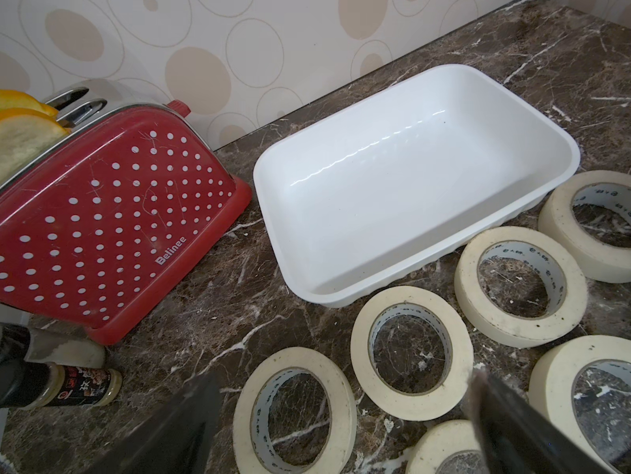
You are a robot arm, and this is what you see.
State the lateral offset of the red white-dotted toaster with respect to the gripper tips. (Unit: m) Use a full sentence. The side-to-side move that centers the gripper on the red white-dotted toaster is 0.258 meters left.
how far is the small spice bottle at (30,390) in front of gripper along the direction its pointing
(Unit: m) Use a full sentence. Moving straight along its axis, the tool tip reaches the level of the small spice bottle at (30,390) after 0.102 meters.
Forward distance along the tool axis, fingertips to the red white-dotted toaster, in m? Use a full sentence. Measured along the approach axis, the fingertips are short of the red white-dotted toaster by 0.194 meters.
Could you tell me how far to the left or right the shallow white plastic box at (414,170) is from the fingers, in m? Use a full sentence. The horizontal offset in the image from the tool tip to the shallow white plastic box is 0.105 meters right.
So is the small spice bottle at (30,390) left of the fingers, or right of them? Use a full sentence. Compared with the jaws, the small spice bottle at (30,390) is off to the left.
